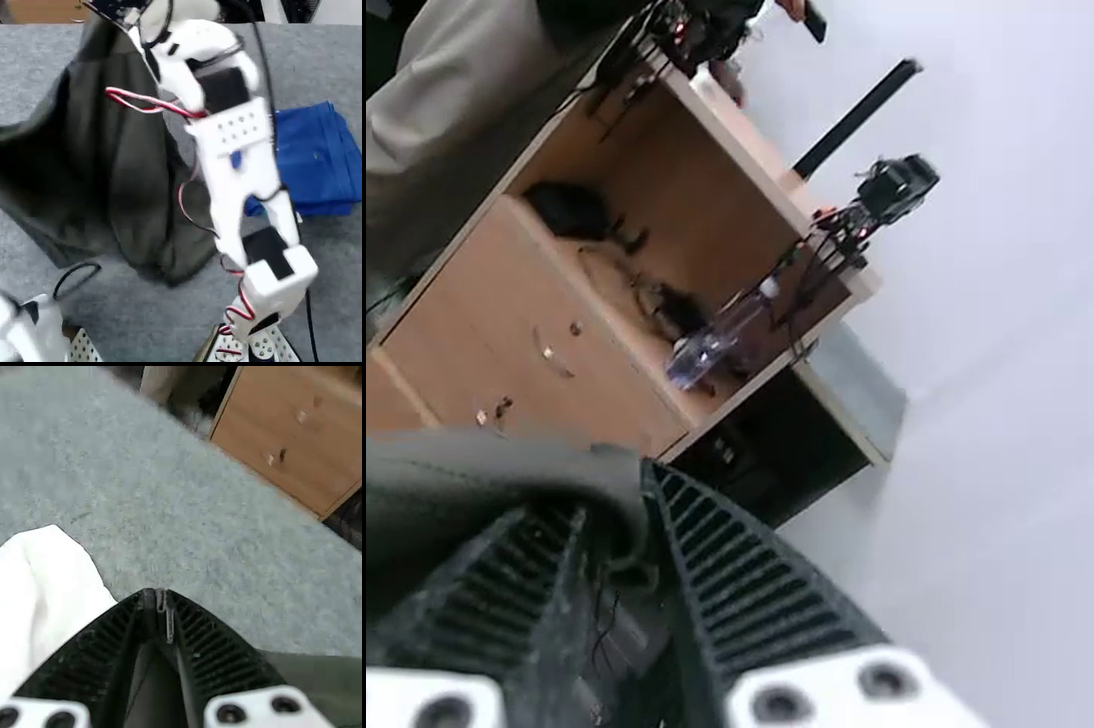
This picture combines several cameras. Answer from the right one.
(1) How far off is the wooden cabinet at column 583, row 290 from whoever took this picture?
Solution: ~98.8 centimeters
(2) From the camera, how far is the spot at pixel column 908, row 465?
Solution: ~158.1 centimeters
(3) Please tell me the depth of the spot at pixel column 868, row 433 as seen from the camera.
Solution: ~120.5 centimeters
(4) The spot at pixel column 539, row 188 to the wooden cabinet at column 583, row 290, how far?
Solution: ~18.4 centimeters
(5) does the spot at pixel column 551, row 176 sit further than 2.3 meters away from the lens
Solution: no
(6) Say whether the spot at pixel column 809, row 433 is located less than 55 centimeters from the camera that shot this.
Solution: no
